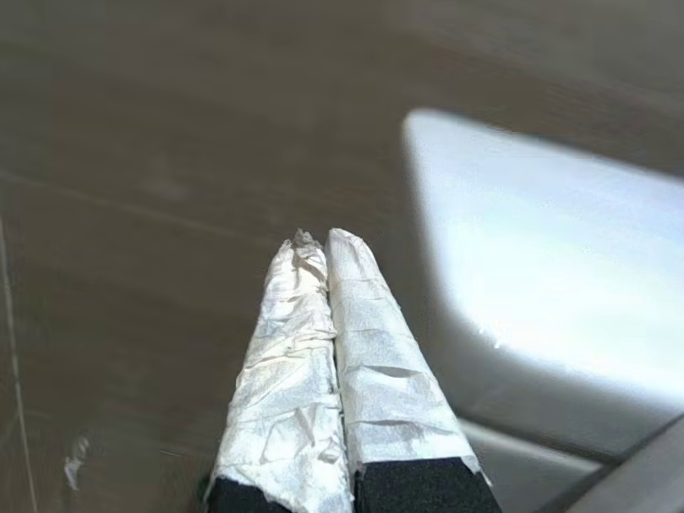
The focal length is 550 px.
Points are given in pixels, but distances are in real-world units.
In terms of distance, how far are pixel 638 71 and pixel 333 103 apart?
18.7cm

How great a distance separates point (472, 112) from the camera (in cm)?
37.1

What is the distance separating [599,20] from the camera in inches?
13.58

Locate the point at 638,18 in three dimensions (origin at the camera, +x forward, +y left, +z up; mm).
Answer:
(348, -170, 138)

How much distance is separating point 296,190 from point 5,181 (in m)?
0.217

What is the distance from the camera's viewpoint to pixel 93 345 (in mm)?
482

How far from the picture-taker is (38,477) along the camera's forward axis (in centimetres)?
60.0

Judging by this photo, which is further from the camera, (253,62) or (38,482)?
(38,482)

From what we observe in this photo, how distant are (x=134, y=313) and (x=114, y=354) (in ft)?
0.203

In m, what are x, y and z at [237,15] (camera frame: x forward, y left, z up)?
(0.324, 0.063, 0.142)

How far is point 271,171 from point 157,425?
32.7 centimetres

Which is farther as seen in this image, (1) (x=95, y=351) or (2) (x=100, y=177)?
(1) (x=95, y=351)

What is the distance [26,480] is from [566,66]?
695 millimetres

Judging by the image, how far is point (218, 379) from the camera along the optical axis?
0.515 m

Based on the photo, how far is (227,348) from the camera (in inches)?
19.35

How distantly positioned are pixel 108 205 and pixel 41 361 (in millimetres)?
204

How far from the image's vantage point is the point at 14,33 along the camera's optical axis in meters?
0.319

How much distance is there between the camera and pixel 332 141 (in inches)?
14.86

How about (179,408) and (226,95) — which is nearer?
(226,95)

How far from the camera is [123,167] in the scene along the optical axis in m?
0.378

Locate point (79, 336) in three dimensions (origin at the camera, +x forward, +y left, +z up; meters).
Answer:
(0.475, 0.243, -0.075)
